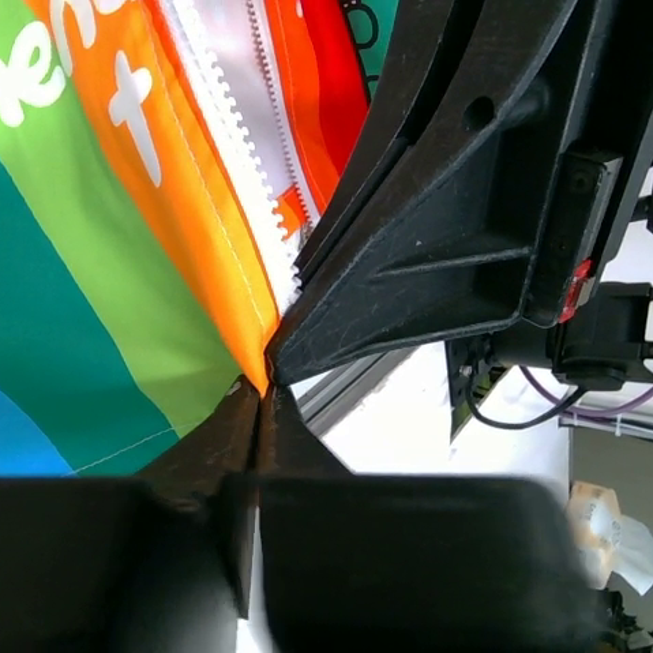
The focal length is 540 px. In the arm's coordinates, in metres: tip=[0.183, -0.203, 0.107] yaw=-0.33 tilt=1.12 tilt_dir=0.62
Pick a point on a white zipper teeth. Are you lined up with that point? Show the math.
White zipper teeth: at (205, 74)
Going straight down, the gripper lands at: (102, 364)
Gap right in the image ≈ -0.022 m, ignoring height (the point only appears right of the landing spot because of the viewpoint)
Gap up in the image ≈ 0.079 m
Image right, in the arm's axes = (cos(yaw), sin(yaw)) = (cos(-0.33), sin(-0.33)) = (0.946, -0.324)
Image up, in the arm's axes = (-sin(yaw), cos(yaw)) = (0.324, 0.946)
Move = gap right * image right + gap up * image up = -0.022 * (0.946, -0.324) + 0.079 * (0.324, 0.946) = (0.005, 0.082) m
New position = tip + move = (0.183, -0.203) + (0.005, 0.082) = (0.188, -0.121) m
Distance to move = sqrt(0.005^2 + 0.082^2) = 0.082 m
Lined up (within 0.02 m)? 0.082 >= 0.02, so no
